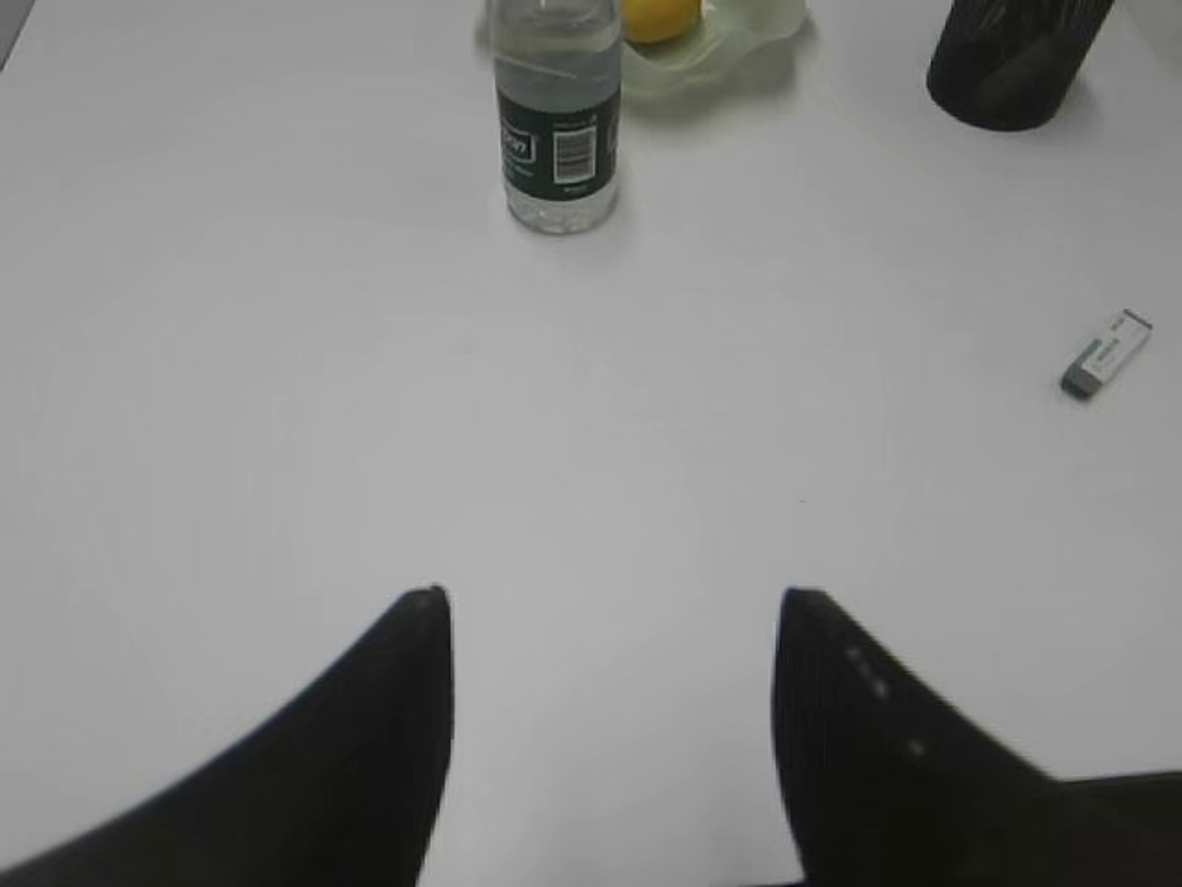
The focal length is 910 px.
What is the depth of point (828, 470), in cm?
39.1
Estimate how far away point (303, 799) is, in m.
0.072
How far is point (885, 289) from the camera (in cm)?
45.2
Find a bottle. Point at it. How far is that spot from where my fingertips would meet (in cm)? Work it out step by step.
Where the fingertips would meet: at (608, 650), depth ≈ 12.0 cm
Bottle: at (556, 111), depth ≈ 40.7 cm
Ahead = object depth - fingertip depth = 40.7 - 12.0 = 28.7 cm
Right of the fingertips ≈ -1.8 cm
Down from the fingertips ≈ -16.5 cm
Total distance = sqrt(ahead^2 + right^2 + down^2) = sqrt(28.7^2 + (-1.8)^2 + (-16.5)^2) = 33.2 cm
